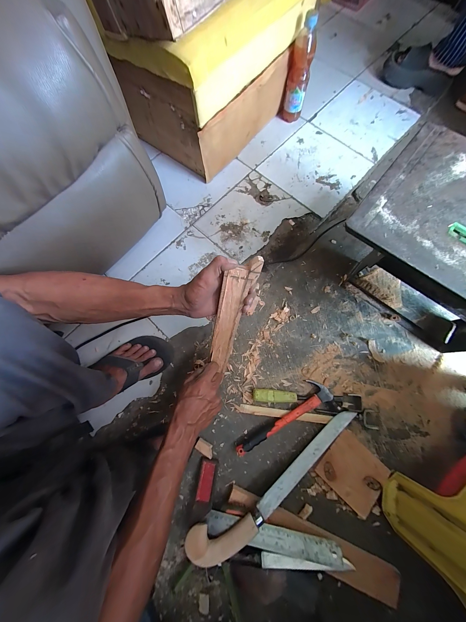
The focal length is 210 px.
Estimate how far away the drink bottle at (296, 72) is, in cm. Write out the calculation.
Edges: (313, 9), (288, 123)
Real span across the line of sight ≈ 36.9 cm
Apparent span = √((313 − 288)² + (123 − 9)²) = 117 px
Distance from the camera = focal length × real span ÷ apparent span = 210 × 36.9 ÷ 117 = 66.2 cm
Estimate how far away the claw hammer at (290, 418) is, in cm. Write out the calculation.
Edges: (235, 449), (330, 391)
Real span across the line of sight ≈ 27.2 cm
Apparent span = √((330 − 235)² + (449 − 391)²) = 111 px
Distance from the camera = focal length × real span ÷ apparent span = 210 × 27.2 ÷ 111 = 51.5 cm
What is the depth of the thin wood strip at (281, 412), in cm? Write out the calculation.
Edges: (235, 408), (330, 420)
Real span across the line of sight ≈ 23.7 cm
Apparent span = √((330 − 235)² + (420 − 408)²) = 96 px
Distance from the camera = focal length × real span ÷ apparent span = 210 × 23.7 ÷ 96 = 51.8 cm
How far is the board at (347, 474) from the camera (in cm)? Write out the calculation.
Edges: (327, 451), (376, 501)
Real span across the line of sight ≈ 16.1 cm
Apparent span = √((376 − 327)² + (501 − 451)²) = 70 px
Distance from the camera = focal length × real span ÷ apparent span = 210 × 16.1 ÷ 70 = 48.3 cm
